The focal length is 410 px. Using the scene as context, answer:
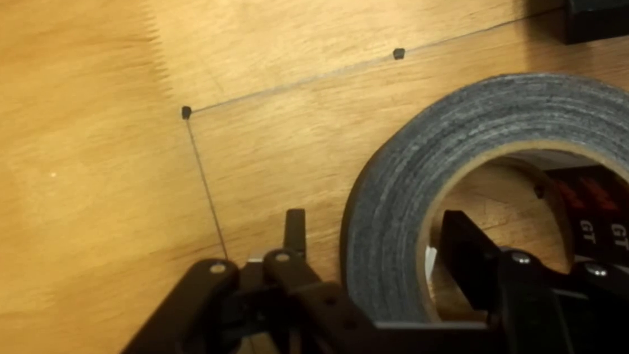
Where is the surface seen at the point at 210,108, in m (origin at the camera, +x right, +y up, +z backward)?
(-0.048, 0.032, -0.190)

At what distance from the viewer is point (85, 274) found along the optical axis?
7.39 inches

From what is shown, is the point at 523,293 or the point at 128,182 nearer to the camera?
the point at 523,293

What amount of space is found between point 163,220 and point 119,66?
0.08m

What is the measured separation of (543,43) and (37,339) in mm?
269

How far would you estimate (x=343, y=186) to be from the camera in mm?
187

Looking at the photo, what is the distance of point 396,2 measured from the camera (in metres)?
0.19

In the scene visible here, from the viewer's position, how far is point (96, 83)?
19.1 cm

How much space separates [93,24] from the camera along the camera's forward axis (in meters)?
0.19

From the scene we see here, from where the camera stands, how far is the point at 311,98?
189 millimetres

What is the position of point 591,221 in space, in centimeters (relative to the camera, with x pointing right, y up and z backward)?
(11.2, -1.8, -17.0)

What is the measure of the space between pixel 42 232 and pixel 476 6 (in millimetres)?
227

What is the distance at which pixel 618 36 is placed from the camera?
18.8 cm

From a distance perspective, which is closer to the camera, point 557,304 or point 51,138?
point 557,304

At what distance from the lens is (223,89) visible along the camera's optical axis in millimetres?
190

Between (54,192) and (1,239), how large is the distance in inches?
1.31

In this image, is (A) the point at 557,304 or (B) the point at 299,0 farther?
(B) the point at 299,0

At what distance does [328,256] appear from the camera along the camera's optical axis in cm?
18.6

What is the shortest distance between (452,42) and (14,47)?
0.21 meters

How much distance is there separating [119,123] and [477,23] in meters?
0.17

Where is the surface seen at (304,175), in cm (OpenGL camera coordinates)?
(-0.5, 0.1, -18.8)
